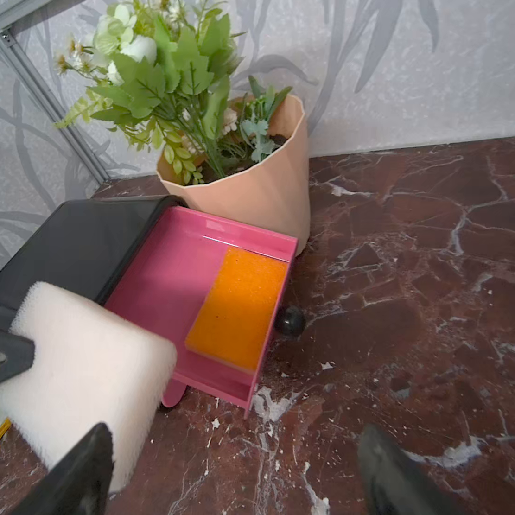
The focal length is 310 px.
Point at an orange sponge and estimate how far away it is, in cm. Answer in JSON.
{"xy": [228, 334], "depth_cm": 29.1}
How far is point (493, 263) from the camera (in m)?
0.365
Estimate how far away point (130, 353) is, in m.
0.160
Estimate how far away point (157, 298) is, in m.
0.335
